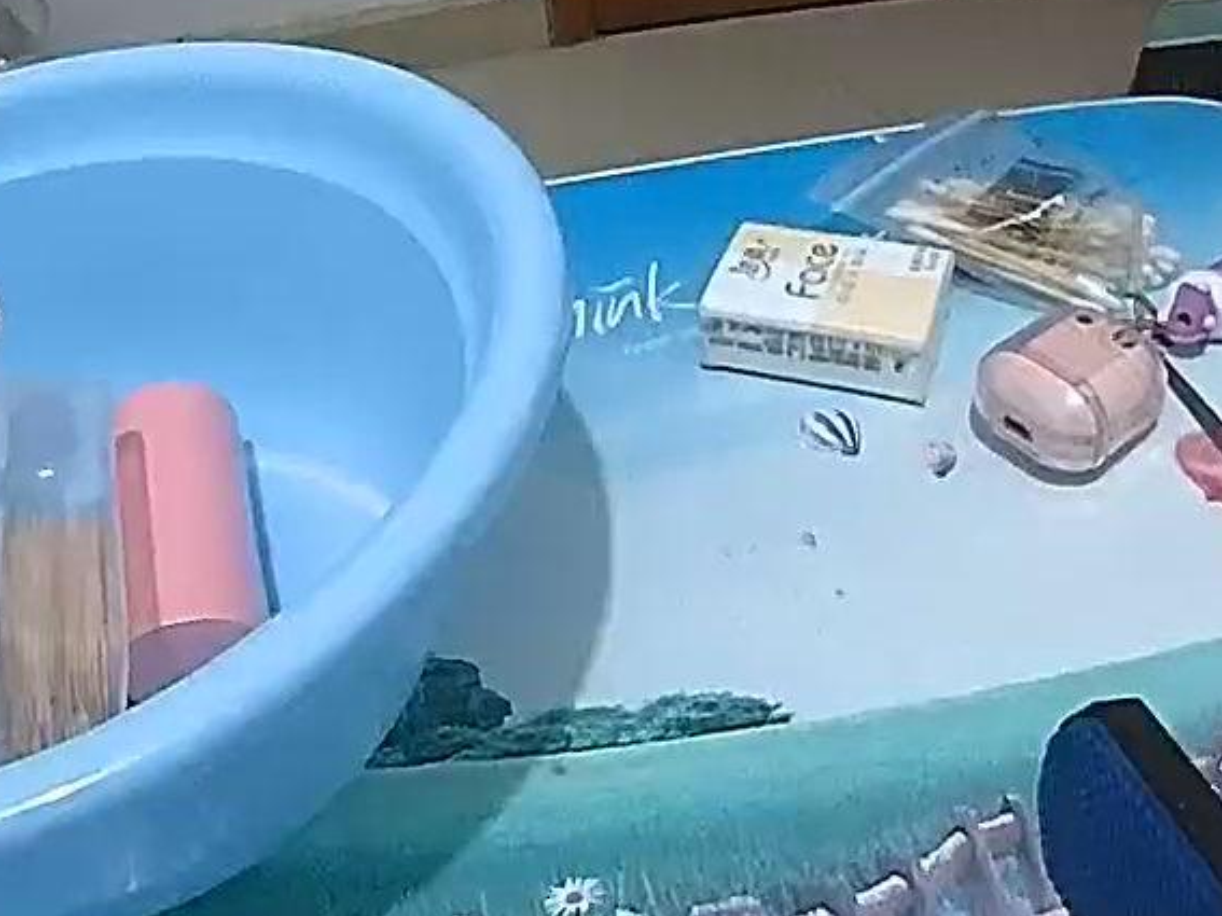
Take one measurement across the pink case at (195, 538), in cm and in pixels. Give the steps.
True size ~ 3.0 cm
Edges: (121, 544), (254, 534)
Apparent size = sqrt((254 - 121)**2 + (544 - 534)**2) = 133 px
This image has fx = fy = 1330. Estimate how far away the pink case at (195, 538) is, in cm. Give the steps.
Distance from the camera = focal length * true size / apparent size = 1330 * 3.0 / 133 = 30.0 cm
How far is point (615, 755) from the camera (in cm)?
26.5
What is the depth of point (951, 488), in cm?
31.4
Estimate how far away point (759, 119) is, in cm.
155.8
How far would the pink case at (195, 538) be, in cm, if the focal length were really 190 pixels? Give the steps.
Distance from the camera = focal length * true size / apparent size = 190 * 3.0 / 133 = 4.3 cm
